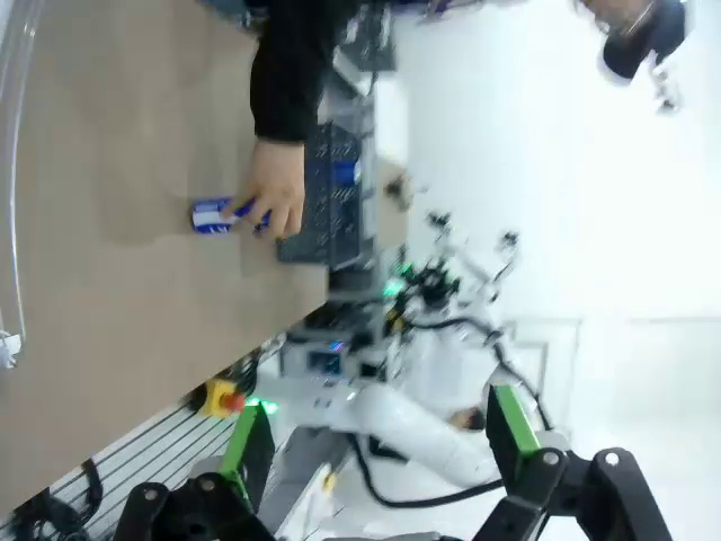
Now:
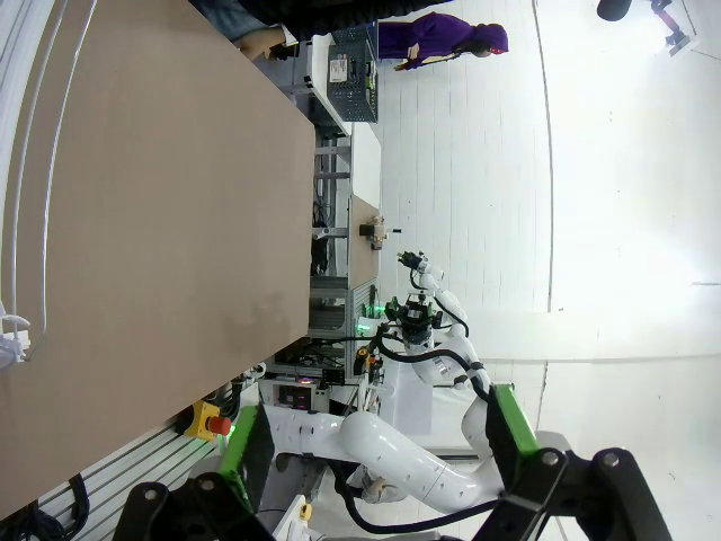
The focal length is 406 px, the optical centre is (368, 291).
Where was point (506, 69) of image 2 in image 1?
[530, 23]
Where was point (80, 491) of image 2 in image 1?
[93, 477]
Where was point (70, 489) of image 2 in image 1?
[84, 475]
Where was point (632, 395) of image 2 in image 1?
[665, 357]
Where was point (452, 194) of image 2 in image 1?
[480, 151]
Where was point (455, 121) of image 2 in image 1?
[481, 76]
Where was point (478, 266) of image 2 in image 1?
[509, 224]
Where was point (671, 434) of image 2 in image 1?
[703, 399]
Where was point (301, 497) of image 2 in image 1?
[324, 468]
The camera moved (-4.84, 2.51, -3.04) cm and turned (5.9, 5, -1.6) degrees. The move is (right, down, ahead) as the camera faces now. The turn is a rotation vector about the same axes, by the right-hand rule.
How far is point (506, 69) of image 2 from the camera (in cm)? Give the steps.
Same point in image 1: (530, 23)
Lens distortion: too large to triangulate
Estimated depth ≈ 414.5 cm
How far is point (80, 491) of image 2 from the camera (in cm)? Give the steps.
Same point in image 1: (93, 477)
Lens distortion: too large to triangulate
Estimated depth ≈ 44.4 cm
